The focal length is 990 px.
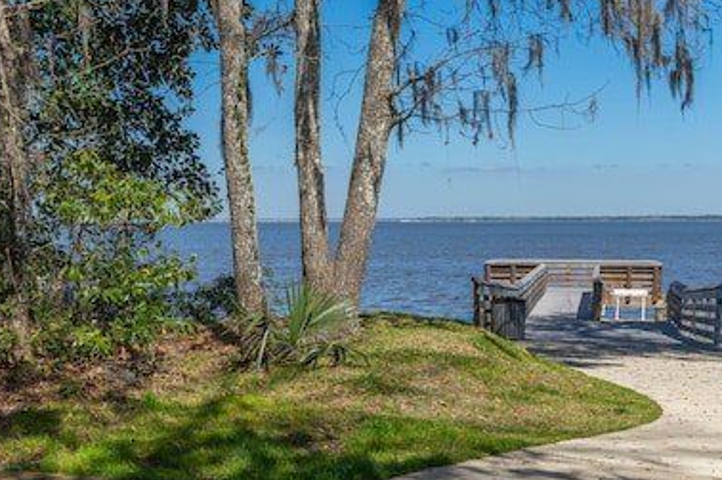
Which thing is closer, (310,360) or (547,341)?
(310,360)

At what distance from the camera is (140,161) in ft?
43.7

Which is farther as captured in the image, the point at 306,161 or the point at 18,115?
the point at 306,161

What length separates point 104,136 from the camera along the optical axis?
12378mm

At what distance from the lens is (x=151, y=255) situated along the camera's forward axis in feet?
33.0

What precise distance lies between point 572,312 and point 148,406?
55.1 ft

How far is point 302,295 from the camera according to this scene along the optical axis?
10.6 metres

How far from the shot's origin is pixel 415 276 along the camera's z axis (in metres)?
68.5

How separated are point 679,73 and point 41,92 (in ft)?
25.8

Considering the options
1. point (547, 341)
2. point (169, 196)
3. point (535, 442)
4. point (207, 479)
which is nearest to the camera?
point (207, 479)

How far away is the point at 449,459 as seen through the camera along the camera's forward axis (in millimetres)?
7758

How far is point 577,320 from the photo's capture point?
22.0 metres

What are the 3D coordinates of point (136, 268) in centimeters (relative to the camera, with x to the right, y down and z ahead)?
(-226, 29, 983)

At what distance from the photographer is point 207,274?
6238 cm

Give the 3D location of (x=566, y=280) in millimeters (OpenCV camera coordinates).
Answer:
(6268, 1245, 30944)

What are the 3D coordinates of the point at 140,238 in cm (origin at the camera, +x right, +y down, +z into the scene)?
(-227, -2, 1004)

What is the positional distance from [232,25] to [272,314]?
3381 millimetres

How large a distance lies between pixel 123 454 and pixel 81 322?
9.46 feet

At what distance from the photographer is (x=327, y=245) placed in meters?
13.0

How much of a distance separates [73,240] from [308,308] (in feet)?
8.40

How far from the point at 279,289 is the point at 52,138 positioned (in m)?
3.02

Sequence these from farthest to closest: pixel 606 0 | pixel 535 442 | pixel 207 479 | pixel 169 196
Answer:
1. pixel 606 0
2. pixel 169 196
3. pixel 535 442
4. pixel 207 479
